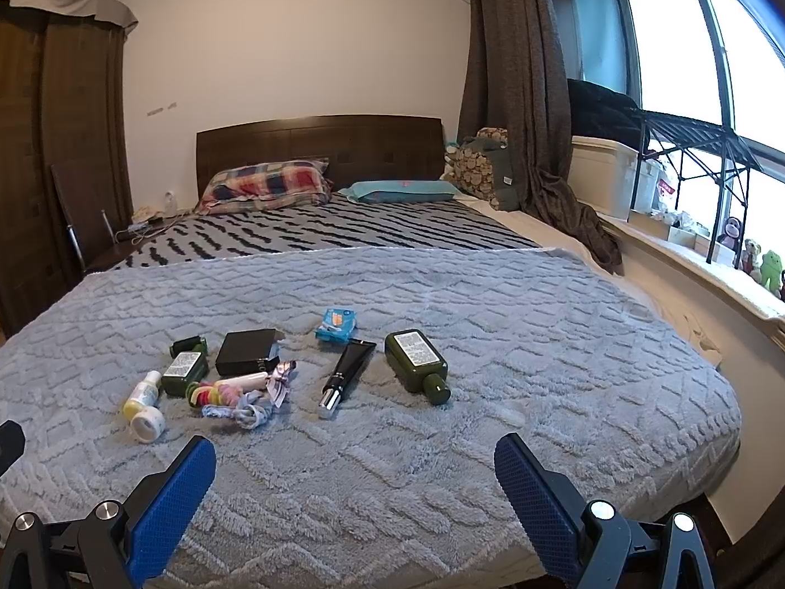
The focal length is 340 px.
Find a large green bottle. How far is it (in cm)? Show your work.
Position in the image: (413, 356)
Endpoints: (400, 379), (439, 354)
Apparent size = √((439 - 400)² + (379 - 354)²) = 46 px
Actual size ≈ 5.1 cm
Depth = focal length × actual size / apparent size = 340 × 5.1 / 46 = 37.7 cm
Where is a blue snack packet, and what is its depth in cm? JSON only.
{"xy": [339, 323], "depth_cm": 47.7}
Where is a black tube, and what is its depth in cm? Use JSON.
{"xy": [357, 351], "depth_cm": 42.2}
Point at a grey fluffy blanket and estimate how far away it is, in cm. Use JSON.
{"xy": [379, 507], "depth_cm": 25.9}
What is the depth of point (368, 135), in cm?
172.0
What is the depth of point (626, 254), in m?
0.878
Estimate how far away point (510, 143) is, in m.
1.345
